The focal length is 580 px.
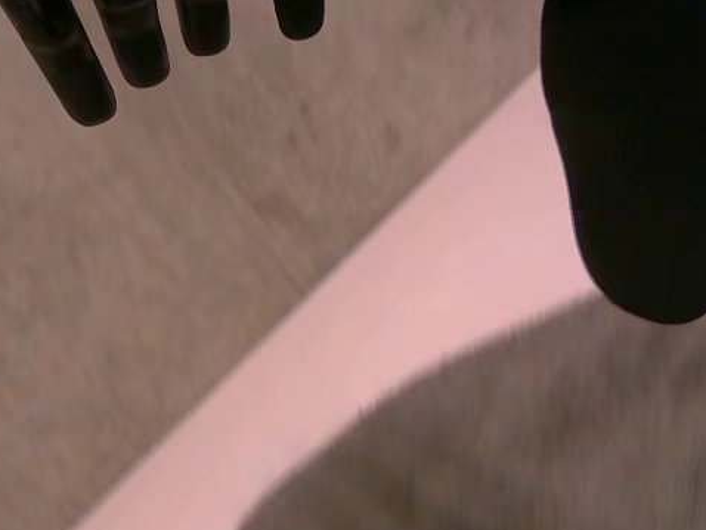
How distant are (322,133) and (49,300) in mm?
351

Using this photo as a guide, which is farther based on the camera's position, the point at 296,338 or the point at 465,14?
the point at 465,14

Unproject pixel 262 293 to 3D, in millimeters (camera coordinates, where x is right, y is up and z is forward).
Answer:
(-103, -31, 650)

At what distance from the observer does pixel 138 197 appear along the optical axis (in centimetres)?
58.0

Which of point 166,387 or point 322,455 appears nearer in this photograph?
point 322,455

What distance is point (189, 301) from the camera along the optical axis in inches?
24.00

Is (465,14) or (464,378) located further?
(465,14)

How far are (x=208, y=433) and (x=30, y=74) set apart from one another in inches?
15.10

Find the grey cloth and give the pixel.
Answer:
(545, 470)

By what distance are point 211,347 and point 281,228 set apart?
154mm

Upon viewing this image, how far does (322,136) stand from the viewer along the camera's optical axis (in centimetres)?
68.5

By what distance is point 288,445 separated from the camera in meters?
0.43

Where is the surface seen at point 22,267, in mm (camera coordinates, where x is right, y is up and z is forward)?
(-314, -3, 528)

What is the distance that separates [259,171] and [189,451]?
0.30 m

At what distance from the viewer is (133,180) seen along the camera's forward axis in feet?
1.89

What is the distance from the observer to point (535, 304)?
387 millimetres

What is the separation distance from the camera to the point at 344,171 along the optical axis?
70.1 cm

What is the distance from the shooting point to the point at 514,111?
74.9 centimetres
